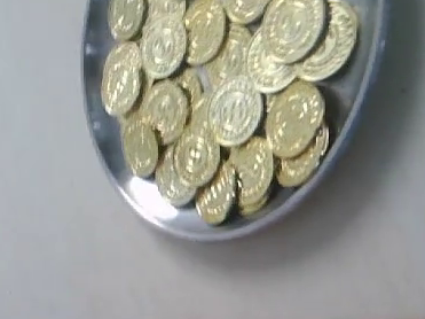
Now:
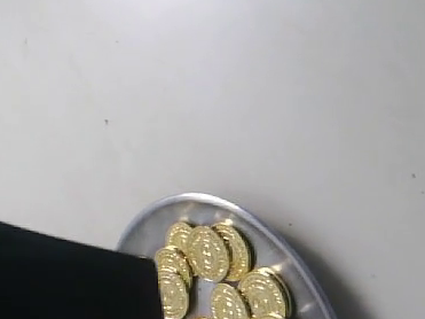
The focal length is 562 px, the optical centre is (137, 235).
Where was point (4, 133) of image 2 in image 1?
out of view
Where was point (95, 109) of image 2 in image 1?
out of view
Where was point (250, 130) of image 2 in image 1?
out of view
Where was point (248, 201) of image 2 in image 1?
out of view
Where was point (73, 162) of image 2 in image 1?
out of view
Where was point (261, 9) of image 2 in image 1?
out of view
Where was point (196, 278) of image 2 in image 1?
out of view
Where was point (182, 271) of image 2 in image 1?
out of view
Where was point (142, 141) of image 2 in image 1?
out of view
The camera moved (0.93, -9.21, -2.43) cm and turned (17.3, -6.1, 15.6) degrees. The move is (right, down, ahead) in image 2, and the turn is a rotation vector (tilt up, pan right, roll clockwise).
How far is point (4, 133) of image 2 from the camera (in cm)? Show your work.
In image 1: out of view, so can't triangulate
Depth by eye ~ 54.3 cm
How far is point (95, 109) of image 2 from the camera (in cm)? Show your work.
In image 1: out of view, so can't triangulate
Depth by eye ~ 41.2 cm
